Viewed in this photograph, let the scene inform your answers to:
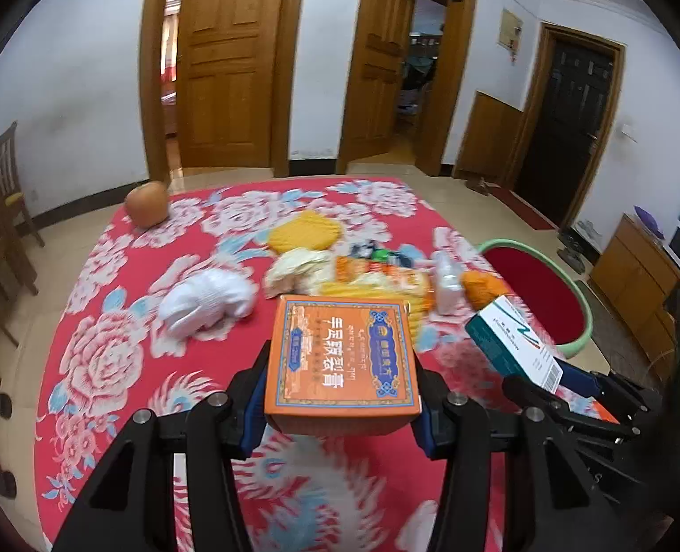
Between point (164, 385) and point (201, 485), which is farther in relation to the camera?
point (164, 385)

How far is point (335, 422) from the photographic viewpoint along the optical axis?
2.97 inches

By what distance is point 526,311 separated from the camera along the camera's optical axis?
278 mm

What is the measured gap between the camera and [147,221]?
11.99 inches

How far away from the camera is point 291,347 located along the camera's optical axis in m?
0.08

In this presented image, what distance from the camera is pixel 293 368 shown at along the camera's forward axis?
0.08 meters

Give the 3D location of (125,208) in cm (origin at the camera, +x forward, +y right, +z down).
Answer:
(28.3, -29.7, -9.4)

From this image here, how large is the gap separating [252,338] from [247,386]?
14.5cm

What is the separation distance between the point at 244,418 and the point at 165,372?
16.0cm

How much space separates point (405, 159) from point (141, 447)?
2.82m

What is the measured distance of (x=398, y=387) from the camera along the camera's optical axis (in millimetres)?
76

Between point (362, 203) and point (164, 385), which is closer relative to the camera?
point (164, 385)

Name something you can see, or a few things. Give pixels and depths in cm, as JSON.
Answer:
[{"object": "snack wrapper", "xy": [379, 276], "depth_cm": 21.6}, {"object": "red floral tablecloth", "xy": [123, 360], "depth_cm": 17.3}, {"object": "orange carton", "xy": [341, 360], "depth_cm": 8.1}, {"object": "crumpled white tissue", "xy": [206, 304], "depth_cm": 19.7}, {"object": "apple", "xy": [147, 203], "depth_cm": 29.0}]

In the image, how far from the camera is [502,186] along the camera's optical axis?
2469mm

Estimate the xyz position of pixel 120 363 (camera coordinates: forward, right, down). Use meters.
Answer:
(0.170, -0.191, 0.076)

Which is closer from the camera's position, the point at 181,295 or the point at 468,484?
the point at 468,484

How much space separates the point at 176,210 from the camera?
35.9 cm

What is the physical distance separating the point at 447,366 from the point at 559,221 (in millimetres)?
2750
